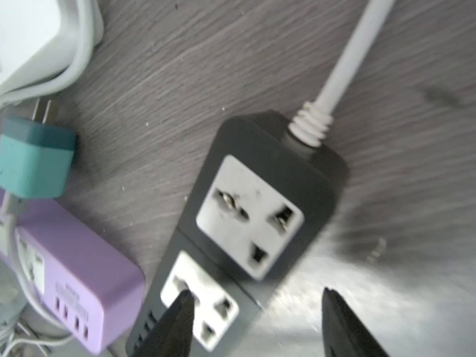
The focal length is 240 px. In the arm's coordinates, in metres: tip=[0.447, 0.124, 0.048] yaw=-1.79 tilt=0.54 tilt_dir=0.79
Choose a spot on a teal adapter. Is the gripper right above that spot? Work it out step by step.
Teal adapter: at (36, 145)
Where the gripper would land: (263, 301)
Offset right in the picture ≈ -0.155 m
Offset up in the picture ≈ 0.049 m
Picture right, in the arm's axes = (cos(yaw), sin(yaw)) = (cos(-1.79), sin(-1.79)) = (-0.217, -0.976)
Picture up, in the arm's axes = (-sin(yaw), cos(yaw)) = (0.976, -0.217)
Move = offset right × picture right + offset up × picture up = -0.155 × (-0.217, -0.976) + 0.049 × (0.976, -0.217) = (0.081, 0.141) m
Goal = tip + move = (0.447, 0.124) + (0.081, 0.141) = (0.528, 0.265) m
Length of the move = √(0.081² + 0.141²) = 0.163 m
Lined up (within 0.02 m)? 0.163 ≥ 0.02, so no
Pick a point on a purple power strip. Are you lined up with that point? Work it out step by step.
Purple power strip: at (89, 283)
Where the gripper would land: (263, 301)
Offset right in the picture ≈ -0.123 m
Offset up in the picture ≈ -0.032 m (measured parallel to the ground, though from here the point appears above the landing spot)
Picture right, in the arm's axes = (cos(yaw), sin(yaw)) = (cos(-1.79), sin(-1.79)) = (-0.217, -0.976)
Picture up, in the arm's axes = (-sin(yaw), cos(yaw)) = (0.976, -0.217)
Move = offset right × picture right + offset up × picture up = -0.123 × (-0.217, -0.976) + (-0.032) × (0.976, -0.217) = (-0.005, 0.127) m
Goal = tip + move = (0.447, 0.124) + (-0.005, 0.127) = (0.442, 0.251) m
Length of the move = √((-0.005)² + 0.127²) = 0.127 m
Lined up (within 0.02 m)? 0.127 ≥ 0.02, so no
